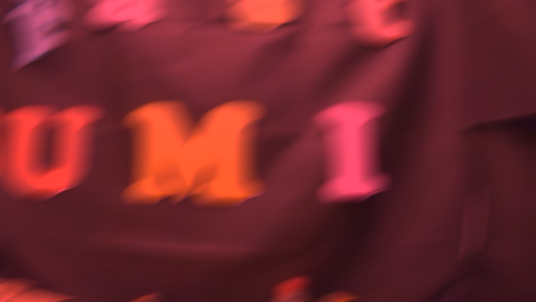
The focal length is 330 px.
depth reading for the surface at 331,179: 95.6 centimeters.
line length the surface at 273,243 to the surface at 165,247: 31.4 centimeters.
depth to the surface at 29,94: 88.8 centimeters.
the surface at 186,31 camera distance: 96.9 centimeters.
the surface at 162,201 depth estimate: 91.4 centimeters.
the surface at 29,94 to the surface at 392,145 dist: 118.7 centimeters.
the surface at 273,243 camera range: 92.7 centimeters.
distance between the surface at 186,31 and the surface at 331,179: 68.3 centimeters.
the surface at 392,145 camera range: 96.7 centimeters.
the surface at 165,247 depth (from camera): 89.0 centimeters.
